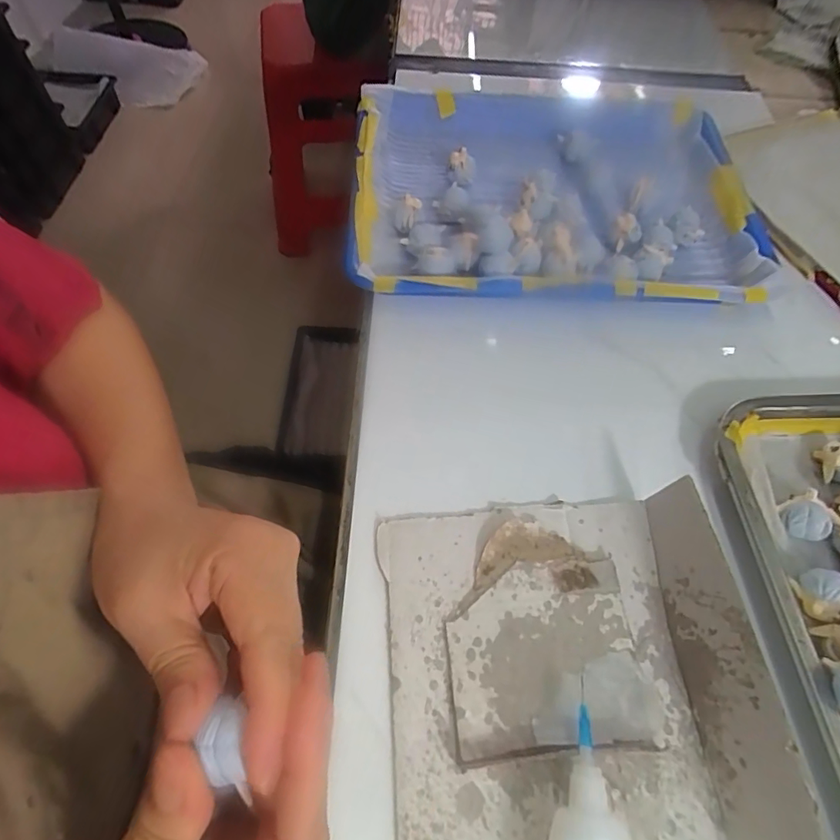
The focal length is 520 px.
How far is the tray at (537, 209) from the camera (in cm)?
45.0
